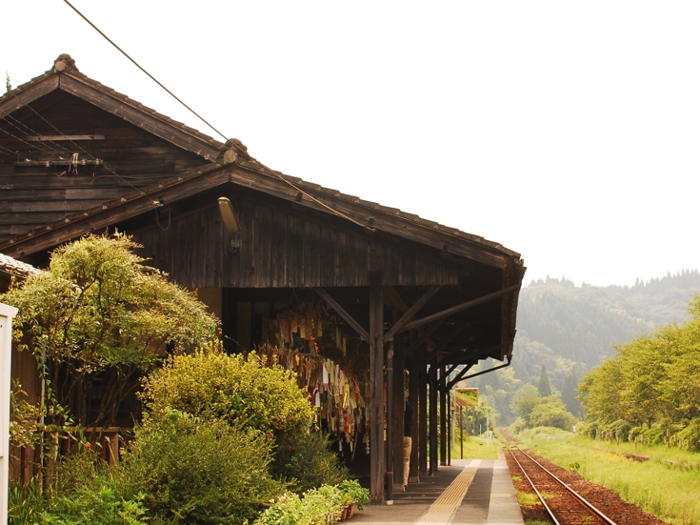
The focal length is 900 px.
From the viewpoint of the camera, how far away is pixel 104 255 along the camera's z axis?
34.5ft

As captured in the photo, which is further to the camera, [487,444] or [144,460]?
[487,444]

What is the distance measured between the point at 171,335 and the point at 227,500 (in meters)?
3.10

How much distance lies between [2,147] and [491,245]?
11611mm

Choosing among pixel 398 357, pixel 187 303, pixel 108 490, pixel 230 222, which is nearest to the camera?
pixel 108 490

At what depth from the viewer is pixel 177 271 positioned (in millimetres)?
15272

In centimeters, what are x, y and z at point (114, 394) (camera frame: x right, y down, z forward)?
(-323, 182, 1245)

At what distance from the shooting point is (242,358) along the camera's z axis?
39.8ft

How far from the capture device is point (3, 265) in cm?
1095

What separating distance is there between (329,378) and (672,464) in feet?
63.7

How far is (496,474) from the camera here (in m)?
28.3

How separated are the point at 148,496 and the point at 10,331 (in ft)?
8.76

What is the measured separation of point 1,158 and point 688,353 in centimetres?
3159

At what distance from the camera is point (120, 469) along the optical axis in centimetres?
929

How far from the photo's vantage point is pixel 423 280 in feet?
48.6

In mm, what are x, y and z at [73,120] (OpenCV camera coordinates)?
(-6112, -3141, 20195)

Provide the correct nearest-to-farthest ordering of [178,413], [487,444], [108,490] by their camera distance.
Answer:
[108,490] → [178,413] → [487,444]

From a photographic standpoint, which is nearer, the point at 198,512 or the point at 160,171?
the point at 198,512

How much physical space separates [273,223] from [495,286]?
14.7 ft

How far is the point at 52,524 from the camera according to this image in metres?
8.07

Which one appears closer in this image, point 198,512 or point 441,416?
point 198,512

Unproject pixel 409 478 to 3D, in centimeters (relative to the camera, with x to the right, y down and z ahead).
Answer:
(147, 539, 2225)

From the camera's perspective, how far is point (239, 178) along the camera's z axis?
1477cm
